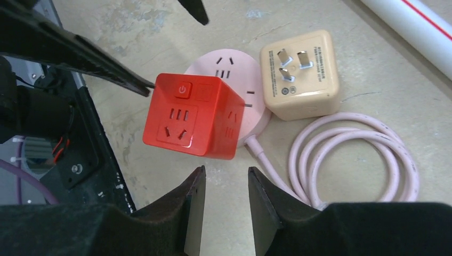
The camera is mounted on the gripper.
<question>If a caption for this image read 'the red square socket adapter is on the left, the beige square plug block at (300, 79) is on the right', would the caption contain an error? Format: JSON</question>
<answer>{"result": "no"}</answer>
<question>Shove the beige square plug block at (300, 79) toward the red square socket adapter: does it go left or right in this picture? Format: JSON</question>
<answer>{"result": "left"}</answer>
